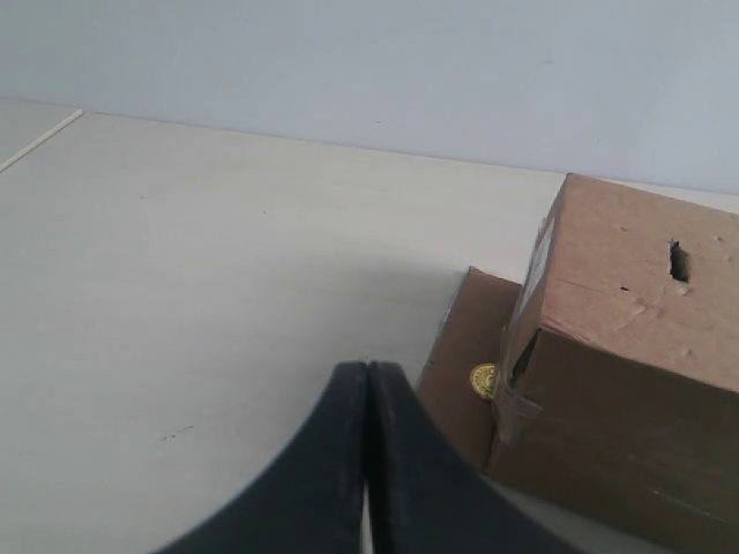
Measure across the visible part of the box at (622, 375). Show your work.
Actual span ≈ 21.5 cm
Endpoints: (611, 524), (638, 190)
Span in the image = √((638 − 611)² + (524 − 190)²) = 335 px
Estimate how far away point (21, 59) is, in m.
0.664
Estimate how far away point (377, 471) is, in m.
0.091
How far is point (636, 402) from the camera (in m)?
0.263
